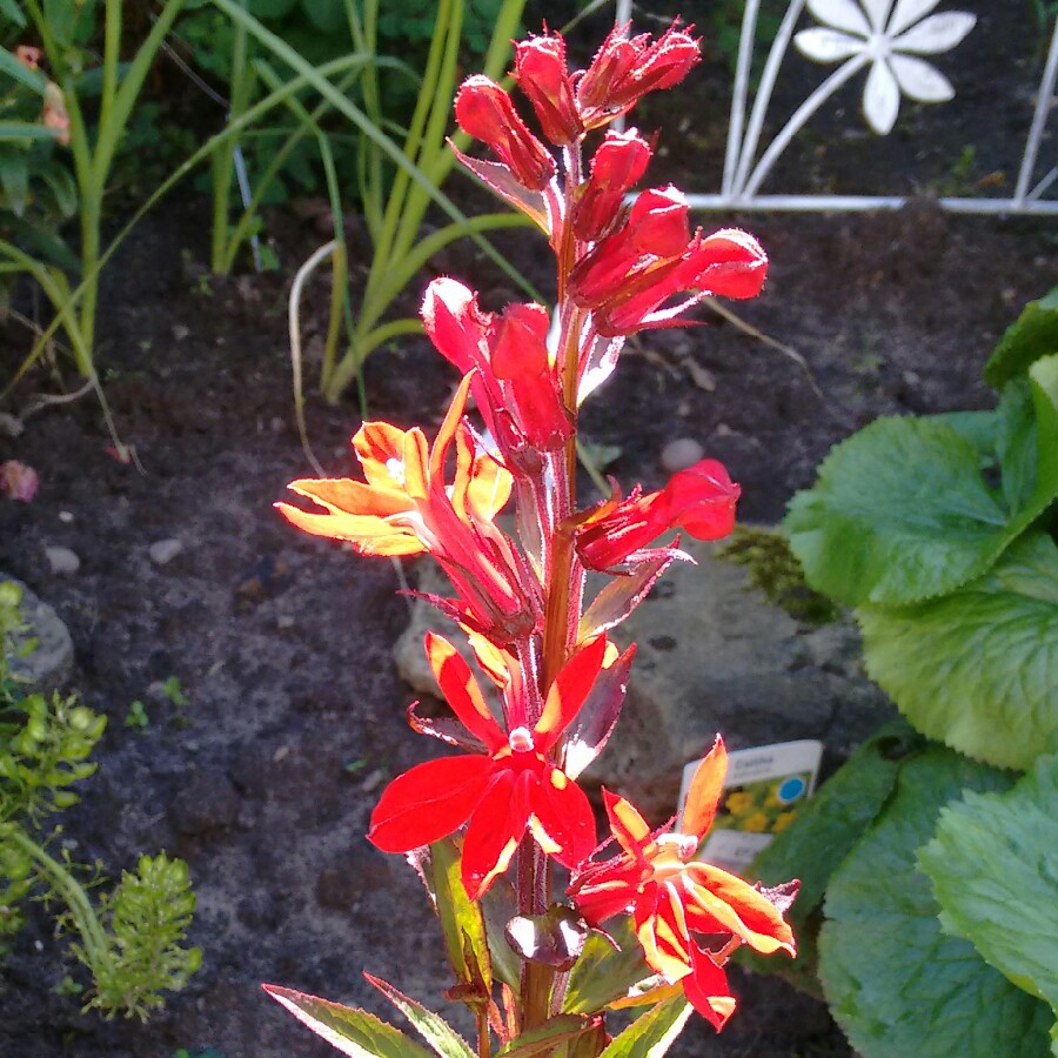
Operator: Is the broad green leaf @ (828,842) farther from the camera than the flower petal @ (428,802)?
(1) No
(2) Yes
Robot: 2
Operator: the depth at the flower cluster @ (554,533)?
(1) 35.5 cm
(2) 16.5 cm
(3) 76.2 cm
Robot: 1
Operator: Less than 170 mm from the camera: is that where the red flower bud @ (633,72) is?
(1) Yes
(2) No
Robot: 2
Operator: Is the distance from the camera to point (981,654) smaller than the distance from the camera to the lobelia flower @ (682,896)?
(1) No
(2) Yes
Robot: 1
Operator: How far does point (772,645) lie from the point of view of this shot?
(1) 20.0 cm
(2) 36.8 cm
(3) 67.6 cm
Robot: 3
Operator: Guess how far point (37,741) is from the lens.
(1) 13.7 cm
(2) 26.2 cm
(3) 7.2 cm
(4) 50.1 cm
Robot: 4
